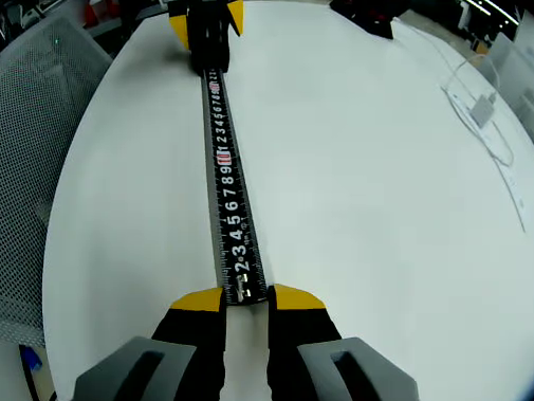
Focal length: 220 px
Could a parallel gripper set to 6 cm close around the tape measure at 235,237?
Yes
